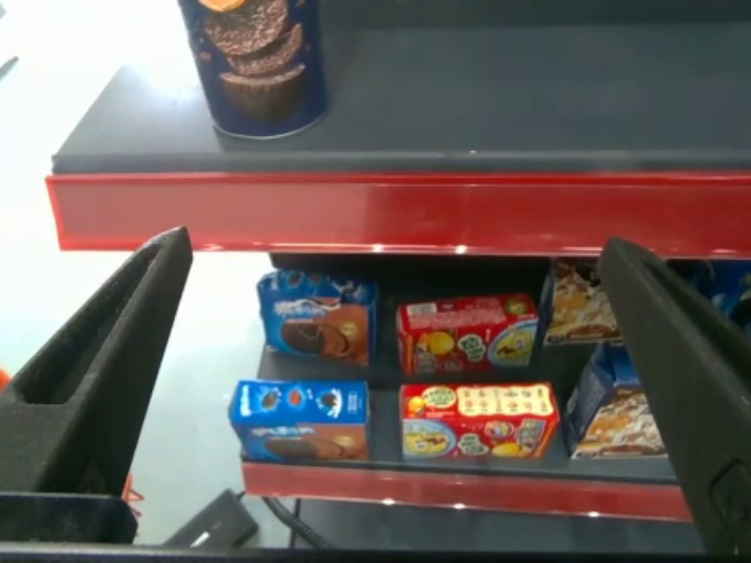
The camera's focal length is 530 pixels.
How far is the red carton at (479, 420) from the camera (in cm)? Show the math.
Actual span ~ 14.8 cm
Opposite edges: (403, 420), (559, 420)
Span in pixels = 559 - 403 = 156 px
Distance from the camera = focal length * actual span / span in pixels = 530 * 14.8 / 156 = 50.3 cm
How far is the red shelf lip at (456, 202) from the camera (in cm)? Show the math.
Actual span ~ 3.9 cm
Opposite edges: (456, 174), (456, 252)
Span in pixels = 252 - 174 = 78 px
Distance from the camera = focal length * actual span / span in pixels = 530 * 3.9 / 78 = 26.5 cm
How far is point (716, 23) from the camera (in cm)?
31.8
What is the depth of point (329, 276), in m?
0.592
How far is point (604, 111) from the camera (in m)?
0.262
